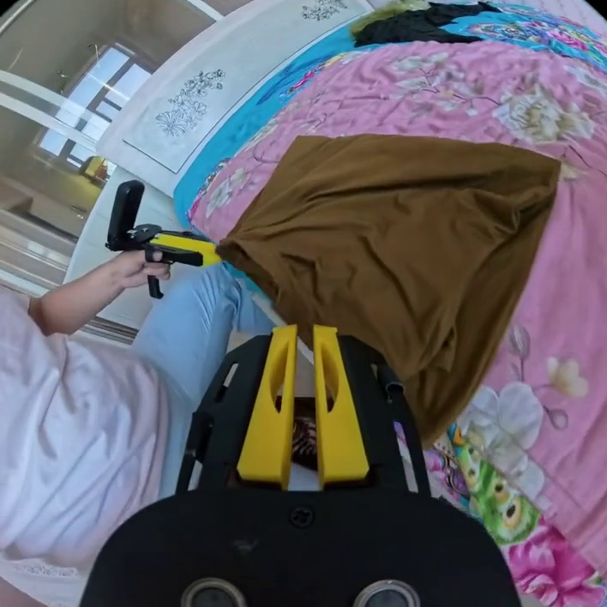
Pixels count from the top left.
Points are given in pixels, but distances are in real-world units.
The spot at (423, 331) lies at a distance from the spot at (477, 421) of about 8.6 cm.
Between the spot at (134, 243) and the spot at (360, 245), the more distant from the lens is the spot at (134, 243).
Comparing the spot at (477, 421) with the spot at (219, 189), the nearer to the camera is the spot at (477, 421).
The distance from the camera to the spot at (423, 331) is 18.2 cm.
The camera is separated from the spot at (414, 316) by 19.3 cm.
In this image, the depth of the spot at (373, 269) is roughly 23.3 cm.
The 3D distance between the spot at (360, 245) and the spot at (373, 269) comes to 3.3 cm.
